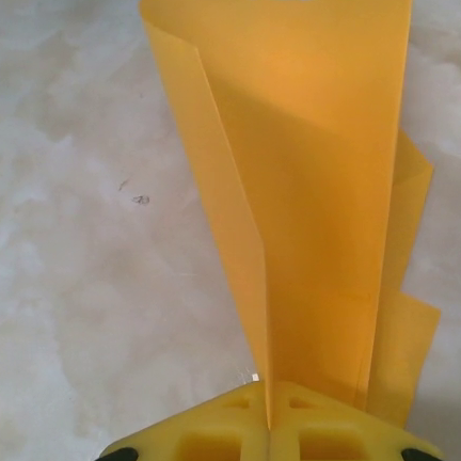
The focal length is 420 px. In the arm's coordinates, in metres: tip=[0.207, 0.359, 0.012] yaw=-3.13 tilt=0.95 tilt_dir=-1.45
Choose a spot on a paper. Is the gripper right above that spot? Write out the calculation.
Paper: pixel (285, 88)
Spot straight below the gripper: (276, 406)
Gap right in the picture ≈ 0.006 m
Gap up in the picture ≈ 0.095 m
Picture right, in the arm's axes = (cos(yaw), sin(yaw)) = (cos(-3.13), sin(-3.13)) = (-1.000, -0.012)
Picture up, in the arm's axes = (-sin(yaw), cos(yaw)) = (0.012, -1.000)
Move = gap right × picture right + gap up × picture up = 0.006 × (-1.000, -0.012) + 0.095 × (0.012, -1.000) = (-0.005, -0.095) m
New position = tip + move = (0.207, 0.359) + (-0.005, -0.095) = (0.202, 0.264) m
Distance to move = √((-0.005)² + (-0.095)²) = 0.095 m
Lined up (within 0.02 m)? 0.095 ≥ 0.02, so no
